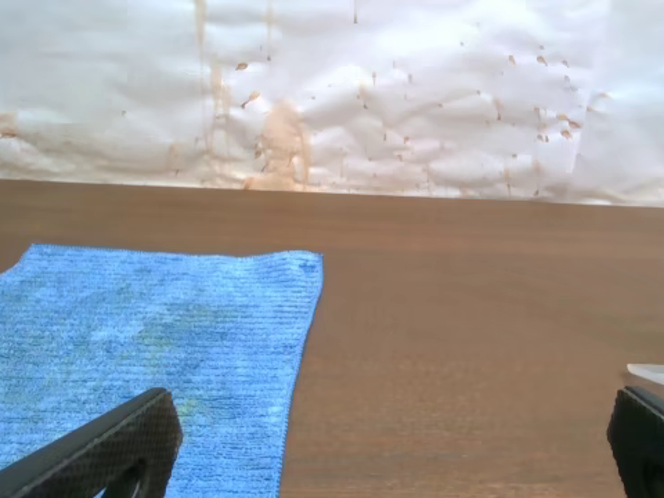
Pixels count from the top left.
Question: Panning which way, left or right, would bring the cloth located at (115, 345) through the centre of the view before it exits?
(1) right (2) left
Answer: 2

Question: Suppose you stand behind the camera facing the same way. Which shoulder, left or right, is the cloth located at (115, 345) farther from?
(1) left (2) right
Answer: 2

